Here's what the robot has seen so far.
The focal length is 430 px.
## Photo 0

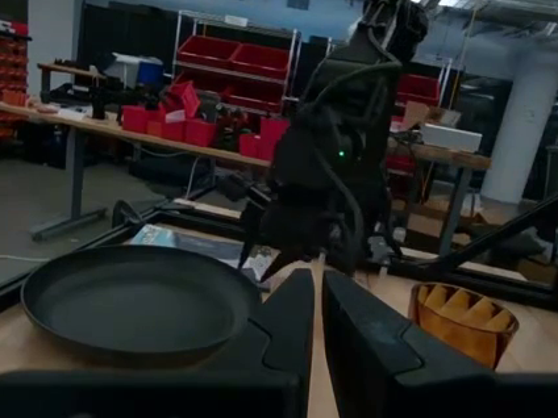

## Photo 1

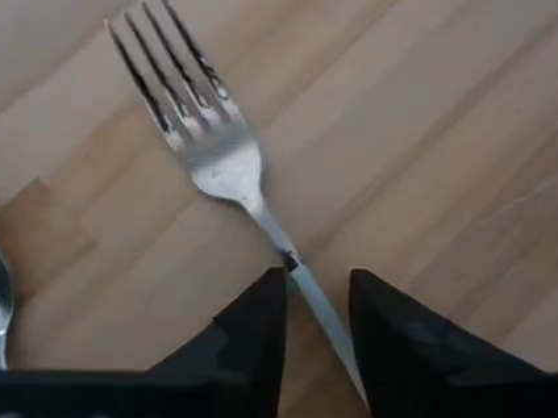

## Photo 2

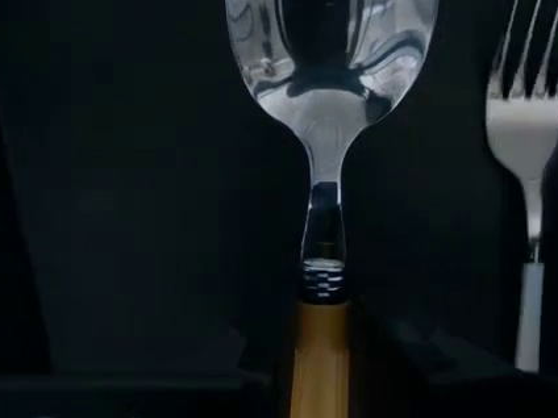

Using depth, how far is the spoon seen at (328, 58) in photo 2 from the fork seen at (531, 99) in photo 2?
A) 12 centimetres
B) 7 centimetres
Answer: B)
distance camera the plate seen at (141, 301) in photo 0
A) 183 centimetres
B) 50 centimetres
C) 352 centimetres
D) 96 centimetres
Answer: B)
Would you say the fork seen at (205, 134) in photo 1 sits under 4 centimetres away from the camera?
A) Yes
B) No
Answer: B)
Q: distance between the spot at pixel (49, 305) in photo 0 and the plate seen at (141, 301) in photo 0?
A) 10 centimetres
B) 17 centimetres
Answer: A)
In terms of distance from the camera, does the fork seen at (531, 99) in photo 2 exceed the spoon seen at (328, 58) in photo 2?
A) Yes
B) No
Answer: A)
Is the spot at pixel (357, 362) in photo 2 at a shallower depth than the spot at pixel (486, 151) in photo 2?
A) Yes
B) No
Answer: A)
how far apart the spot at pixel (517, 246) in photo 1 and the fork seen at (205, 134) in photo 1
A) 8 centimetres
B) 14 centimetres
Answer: A)
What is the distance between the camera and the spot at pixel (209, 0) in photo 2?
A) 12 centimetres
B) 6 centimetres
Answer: A)
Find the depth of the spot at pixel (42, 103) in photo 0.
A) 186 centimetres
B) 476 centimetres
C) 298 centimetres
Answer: C)
